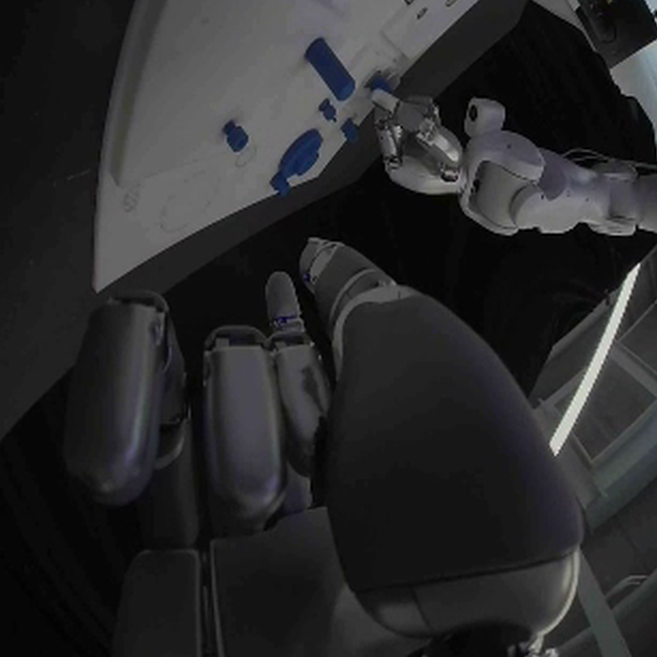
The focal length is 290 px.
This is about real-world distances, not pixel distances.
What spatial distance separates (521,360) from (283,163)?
3.983ft

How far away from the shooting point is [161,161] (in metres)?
0.144

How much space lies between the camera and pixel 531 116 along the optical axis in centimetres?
93.8

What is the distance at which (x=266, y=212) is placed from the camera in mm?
455

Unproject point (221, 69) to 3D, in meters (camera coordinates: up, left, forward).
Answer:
(0.110, 0.059, 0.125)

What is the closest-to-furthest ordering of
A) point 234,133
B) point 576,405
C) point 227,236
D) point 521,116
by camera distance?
point 234,133 → point 227,236 → point 521,116 → point 576,405

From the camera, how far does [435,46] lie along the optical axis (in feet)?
1.092

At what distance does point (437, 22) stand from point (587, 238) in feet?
4.277

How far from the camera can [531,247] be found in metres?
1.000

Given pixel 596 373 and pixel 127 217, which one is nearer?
pixel 127 217

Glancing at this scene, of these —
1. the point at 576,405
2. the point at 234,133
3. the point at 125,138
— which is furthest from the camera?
the point at 576,405

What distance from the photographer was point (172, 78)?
105 mm

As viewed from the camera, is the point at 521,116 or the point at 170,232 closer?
the point at 170,232

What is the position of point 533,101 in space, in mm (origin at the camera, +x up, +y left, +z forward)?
(831, -900, 928)

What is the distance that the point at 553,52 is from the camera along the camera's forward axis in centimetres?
87.4

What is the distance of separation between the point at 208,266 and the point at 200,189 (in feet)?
0.653

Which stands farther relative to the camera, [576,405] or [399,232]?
[576,405]

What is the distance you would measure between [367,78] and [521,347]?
117.1 cm

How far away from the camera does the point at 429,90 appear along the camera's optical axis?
0.534 m

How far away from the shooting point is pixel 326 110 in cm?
27.6

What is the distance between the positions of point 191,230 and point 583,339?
296.1 centimetres

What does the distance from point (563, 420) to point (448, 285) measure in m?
1.051

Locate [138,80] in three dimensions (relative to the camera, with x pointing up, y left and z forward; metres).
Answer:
(0.087, 0.086, 0.094)
